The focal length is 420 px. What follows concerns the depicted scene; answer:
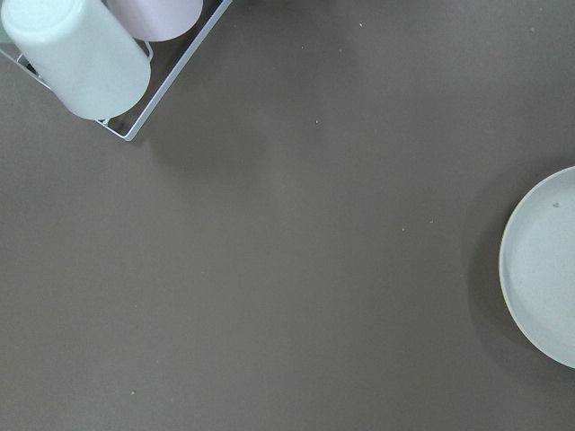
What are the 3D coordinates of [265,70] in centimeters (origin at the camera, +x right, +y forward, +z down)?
(-2.3, 42.5, -15.0)

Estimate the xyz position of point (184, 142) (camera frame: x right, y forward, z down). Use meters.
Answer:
(-0.103, 0.418, -0.076)

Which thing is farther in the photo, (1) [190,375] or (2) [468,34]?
(2) [468,34]

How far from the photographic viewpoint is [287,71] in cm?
42.6

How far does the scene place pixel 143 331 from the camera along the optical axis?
1.329ft

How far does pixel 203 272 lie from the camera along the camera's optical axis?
16.15 inches

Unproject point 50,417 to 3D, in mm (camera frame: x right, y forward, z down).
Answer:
(-227, 397, 191)

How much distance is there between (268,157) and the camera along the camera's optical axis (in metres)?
0.419

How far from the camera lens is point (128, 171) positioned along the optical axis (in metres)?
0.415

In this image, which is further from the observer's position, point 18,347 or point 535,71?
point 535,71

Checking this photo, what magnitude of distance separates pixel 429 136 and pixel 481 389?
0.257 meters

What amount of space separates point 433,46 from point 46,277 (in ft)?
1.484

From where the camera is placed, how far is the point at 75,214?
0.410 metres

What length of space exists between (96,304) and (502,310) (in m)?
0.400

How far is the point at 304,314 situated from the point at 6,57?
0.394m

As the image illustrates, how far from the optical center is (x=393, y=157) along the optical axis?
1.387ft

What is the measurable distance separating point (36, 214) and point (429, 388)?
0.422 metres

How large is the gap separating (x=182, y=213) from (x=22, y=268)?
6.42 inches

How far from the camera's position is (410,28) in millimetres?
432

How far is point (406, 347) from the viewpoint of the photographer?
411 millimetres
